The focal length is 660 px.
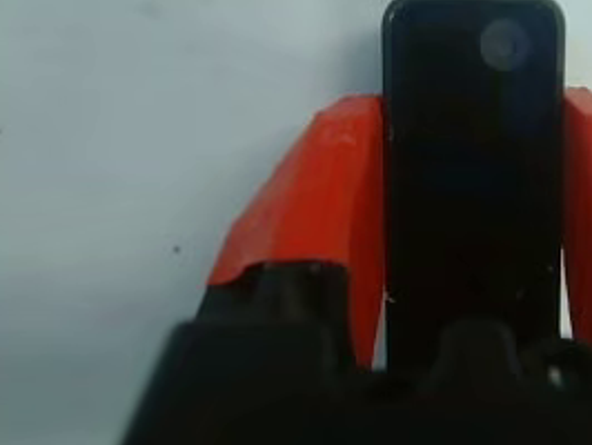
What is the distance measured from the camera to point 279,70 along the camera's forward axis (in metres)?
0.12

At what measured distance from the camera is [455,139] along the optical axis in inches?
4.08

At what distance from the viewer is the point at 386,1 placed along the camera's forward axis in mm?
109

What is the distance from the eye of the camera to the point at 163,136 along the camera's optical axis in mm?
120

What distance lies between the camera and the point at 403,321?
11.3cm

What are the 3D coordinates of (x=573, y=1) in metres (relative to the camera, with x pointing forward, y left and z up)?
(0.104, -0.046, 0.038)

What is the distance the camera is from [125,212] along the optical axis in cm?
12.3

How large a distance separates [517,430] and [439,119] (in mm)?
62

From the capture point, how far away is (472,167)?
10.4 cm

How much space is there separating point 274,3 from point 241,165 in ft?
0.09

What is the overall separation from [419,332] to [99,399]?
58 mm

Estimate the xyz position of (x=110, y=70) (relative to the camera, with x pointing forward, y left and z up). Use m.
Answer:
(0.118, 0.030, 0.025)

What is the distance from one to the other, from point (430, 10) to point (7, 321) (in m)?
0.09

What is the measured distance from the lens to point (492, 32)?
9.8 centimetres

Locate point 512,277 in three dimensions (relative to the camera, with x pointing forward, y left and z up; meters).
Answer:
(0.107, -0.036, -0.009)

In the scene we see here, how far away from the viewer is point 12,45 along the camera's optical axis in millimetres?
119
